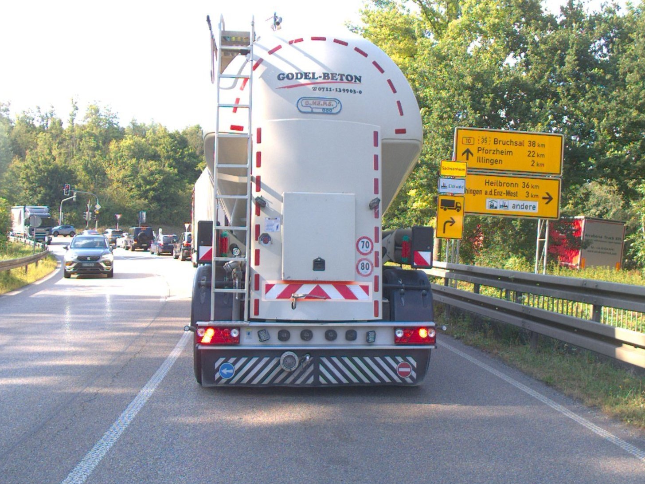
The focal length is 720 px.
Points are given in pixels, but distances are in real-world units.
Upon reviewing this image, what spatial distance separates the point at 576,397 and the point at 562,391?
293 millimetres

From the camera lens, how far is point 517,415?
659 cm

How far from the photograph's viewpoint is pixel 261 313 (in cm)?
712

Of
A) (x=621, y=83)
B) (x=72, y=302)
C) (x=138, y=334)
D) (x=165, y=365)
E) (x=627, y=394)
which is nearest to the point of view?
(x=627, y=394)

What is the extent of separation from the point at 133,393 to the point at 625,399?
4.83 m

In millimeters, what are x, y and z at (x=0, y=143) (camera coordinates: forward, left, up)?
(48325, 21722, 6311)

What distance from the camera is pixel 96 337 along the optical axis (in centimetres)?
1118

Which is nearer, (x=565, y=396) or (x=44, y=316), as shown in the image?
(x=565, y=396)

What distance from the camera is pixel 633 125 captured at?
77.7ft

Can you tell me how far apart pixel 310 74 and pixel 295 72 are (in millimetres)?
185

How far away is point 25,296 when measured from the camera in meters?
19.3

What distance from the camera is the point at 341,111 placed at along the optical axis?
744 cm

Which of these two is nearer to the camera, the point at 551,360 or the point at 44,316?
the point at 551,360

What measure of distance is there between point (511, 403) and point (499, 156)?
1156 cm

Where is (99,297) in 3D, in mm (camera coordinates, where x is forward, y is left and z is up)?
(19274, 6005, -1407)

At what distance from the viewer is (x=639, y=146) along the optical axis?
76.5ft

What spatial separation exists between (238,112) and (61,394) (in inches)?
127

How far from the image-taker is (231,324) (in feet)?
23.1

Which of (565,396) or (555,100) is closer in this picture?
(565,396)

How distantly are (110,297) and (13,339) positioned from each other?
27.2 ft

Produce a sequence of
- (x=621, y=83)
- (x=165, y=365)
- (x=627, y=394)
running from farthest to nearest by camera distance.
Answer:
1. (x=621, y=83)
2. (x=165, y=365)
3. (x=627, y=394)

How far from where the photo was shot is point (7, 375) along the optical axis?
316 inches

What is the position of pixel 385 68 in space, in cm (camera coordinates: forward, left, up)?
(767, -67, 176)
